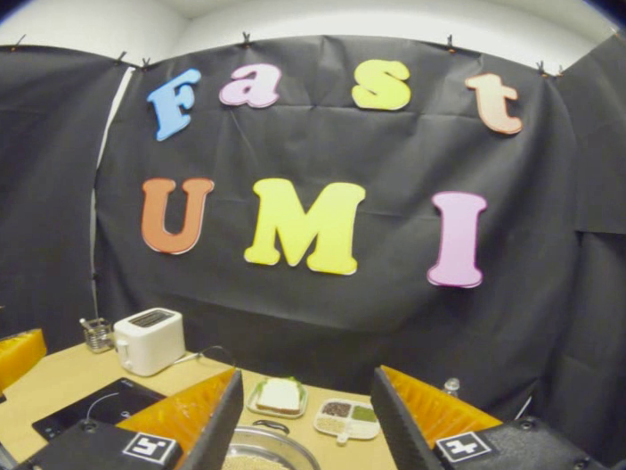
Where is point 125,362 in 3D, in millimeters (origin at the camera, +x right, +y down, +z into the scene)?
(-526, 388, 599)

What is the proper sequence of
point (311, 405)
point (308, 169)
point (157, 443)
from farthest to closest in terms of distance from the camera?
point (308, 169)
point (311, 405)
point (157, 443)

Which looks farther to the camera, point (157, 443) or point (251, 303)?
point (251, 303)

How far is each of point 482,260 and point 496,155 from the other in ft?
1.295

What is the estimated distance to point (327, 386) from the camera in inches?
33.19

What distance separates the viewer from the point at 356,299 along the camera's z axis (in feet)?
2.773

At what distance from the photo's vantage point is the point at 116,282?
3.336 feet

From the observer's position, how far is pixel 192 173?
0.986 m

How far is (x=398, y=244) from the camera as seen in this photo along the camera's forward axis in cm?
83.7

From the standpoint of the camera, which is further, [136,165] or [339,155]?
[136,165]

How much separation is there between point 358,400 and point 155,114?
146.4 cm

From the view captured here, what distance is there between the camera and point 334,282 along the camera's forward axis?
0.867 metres

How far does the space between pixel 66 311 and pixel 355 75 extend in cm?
147.8

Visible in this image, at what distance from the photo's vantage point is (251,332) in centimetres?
90.3

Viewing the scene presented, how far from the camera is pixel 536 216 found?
0.721m

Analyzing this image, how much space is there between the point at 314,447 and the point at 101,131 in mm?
1545

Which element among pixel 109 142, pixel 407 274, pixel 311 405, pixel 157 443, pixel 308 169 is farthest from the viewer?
pixel 109 142

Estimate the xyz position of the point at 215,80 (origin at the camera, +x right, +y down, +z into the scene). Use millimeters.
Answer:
(-397, -751, 1005)

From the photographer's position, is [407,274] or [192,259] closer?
[407,274]

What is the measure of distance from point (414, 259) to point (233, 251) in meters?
0.580

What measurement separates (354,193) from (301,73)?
601 millimetres

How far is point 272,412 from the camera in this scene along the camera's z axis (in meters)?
0.568

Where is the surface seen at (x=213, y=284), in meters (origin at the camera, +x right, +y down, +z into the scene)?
(-0.346, 0.188, 0.940)
